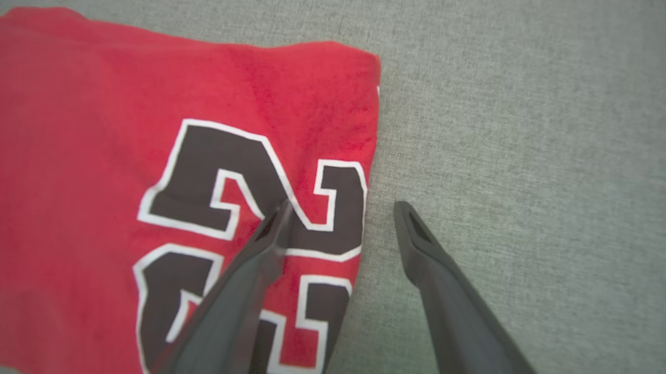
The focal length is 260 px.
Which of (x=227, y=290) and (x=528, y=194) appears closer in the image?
(x=227, y=290)

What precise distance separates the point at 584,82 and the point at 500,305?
112 mm

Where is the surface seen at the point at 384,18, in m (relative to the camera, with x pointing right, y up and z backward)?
(0.026, 0.086, -0.130)

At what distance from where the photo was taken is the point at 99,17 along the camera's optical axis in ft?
0.483

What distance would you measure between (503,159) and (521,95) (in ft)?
0.109

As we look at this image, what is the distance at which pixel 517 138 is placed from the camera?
11.2 centimetres

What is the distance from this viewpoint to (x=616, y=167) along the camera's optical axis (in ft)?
0.351

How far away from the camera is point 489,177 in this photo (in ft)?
0.357

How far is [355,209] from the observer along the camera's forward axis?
102 mm

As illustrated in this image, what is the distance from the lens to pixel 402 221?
3.64 inches

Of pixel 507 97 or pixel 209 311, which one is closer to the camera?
pixel 209 311

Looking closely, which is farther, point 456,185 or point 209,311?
point 456,185

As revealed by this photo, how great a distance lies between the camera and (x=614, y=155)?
0.108 meters

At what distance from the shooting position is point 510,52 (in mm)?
122

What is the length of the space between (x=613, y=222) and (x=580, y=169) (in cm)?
2.6

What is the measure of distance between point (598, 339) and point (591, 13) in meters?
0.159

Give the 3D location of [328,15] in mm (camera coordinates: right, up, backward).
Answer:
(-3, 89, -133)
